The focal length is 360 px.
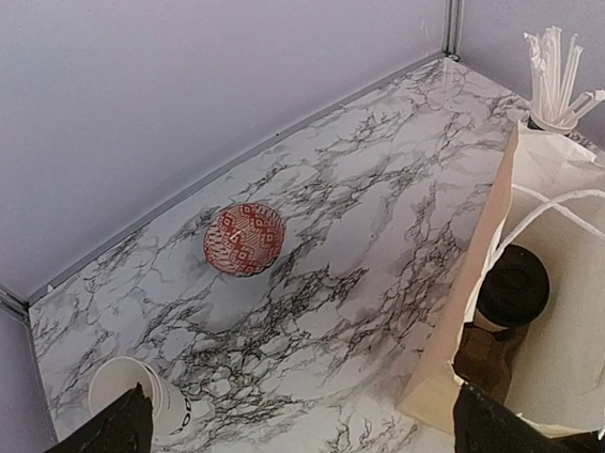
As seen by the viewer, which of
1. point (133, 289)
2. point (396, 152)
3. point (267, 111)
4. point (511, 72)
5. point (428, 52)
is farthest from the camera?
point (428, 52)

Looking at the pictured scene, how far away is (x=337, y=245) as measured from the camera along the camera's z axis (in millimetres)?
533

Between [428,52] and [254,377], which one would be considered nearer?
[254,377]

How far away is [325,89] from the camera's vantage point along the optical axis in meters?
0.714

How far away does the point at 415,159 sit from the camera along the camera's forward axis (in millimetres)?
607

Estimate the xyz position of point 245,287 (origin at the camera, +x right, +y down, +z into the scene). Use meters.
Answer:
(-0.083, 0.089, 0.515)

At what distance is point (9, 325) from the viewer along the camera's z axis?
51.3cm

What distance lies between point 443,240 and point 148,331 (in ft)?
1.513

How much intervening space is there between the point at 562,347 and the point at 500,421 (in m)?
0.274

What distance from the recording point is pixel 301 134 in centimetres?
69.1

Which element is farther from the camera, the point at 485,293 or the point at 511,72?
the point at 511,72

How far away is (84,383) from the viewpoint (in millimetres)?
455

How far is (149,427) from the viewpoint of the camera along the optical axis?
3.62 inches

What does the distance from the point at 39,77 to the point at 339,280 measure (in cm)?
52.3

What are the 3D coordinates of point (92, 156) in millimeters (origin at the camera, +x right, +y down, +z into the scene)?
(-343, -114, 514)

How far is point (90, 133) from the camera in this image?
48.9 cm

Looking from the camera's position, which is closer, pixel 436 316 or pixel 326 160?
pixel 436 316

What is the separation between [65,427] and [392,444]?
475 mm

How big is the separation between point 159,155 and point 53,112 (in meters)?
0.205

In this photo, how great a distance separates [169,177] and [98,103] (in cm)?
20.2

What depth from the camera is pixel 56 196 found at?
511 millimetres

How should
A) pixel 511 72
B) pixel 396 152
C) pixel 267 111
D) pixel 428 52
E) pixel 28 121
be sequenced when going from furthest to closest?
pixel 428 52
pixel 511 72
pixel 267 111
pixel 396 152
pixel 28 121

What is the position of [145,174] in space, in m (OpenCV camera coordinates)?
(-0.279, -0.092, 0.598)
